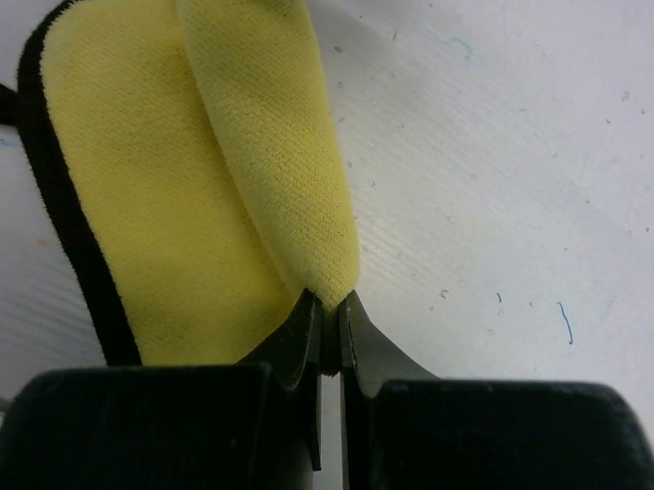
Operator: How much farther than the surface at (18, 178) is the surface at (539, 266) from the camera? Tell me briefly.
Robot: By about 62 millimetres.
Operator: quick check: the surface at (100, 271) or the surface at (584, 28) closer to cam? Tell me briefly.
Robot: The surface at (100, 271), it seems.
Operator: How far would I have to move to get from the surface at (100, 271) to the surface at (18, 178) in a straight line? Tell me briefly.
Robot: About 44 millimetres.
Operator: Can you tell how far the surface at (579, 114) is from the camera? Answer in a sentence.
Robot: That's 217 millimetres.
